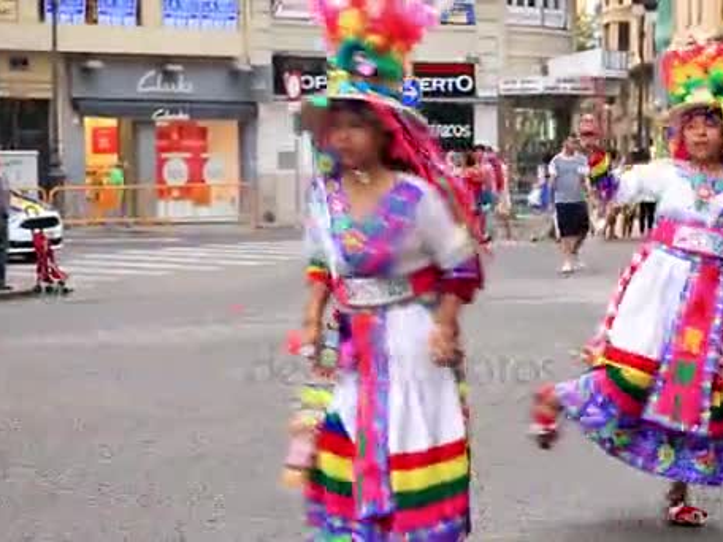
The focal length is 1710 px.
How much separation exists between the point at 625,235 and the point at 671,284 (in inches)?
930

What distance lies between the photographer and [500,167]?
1201 inches

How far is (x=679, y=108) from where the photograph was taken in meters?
7.25

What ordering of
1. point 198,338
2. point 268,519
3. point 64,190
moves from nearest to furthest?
point 268,519, point 198,338, point 64,190

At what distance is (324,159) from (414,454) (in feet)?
3.13

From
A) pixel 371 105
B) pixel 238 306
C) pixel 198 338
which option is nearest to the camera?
pixel 371 105

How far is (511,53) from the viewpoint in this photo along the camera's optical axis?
47.6 m

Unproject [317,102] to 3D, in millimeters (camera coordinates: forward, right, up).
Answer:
(5165, -132, 510)

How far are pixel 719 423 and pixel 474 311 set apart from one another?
9.26 metres

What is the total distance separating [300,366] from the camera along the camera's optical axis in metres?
12.2

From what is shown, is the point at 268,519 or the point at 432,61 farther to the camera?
the point at 432,61

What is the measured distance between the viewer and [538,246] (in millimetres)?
29061

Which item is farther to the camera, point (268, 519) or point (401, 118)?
point (268, 519)

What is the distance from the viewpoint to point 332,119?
17.0ft

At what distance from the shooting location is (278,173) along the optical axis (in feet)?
135

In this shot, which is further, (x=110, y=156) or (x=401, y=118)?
(x=110, y=156)

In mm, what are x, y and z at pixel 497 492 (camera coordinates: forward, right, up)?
(7511, 596, -973)

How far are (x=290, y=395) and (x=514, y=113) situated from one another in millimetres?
37916

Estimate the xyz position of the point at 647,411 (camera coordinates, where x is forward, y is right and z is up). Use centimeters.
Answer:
(682, 115, -56)

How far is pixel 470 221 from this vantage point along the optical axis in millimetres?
5208

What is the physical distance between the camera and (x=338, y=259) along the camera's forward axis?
17.1 feet

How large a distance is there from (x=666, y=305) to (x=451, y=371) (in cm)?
205

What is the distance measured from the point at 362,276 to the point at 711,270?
2.33 m
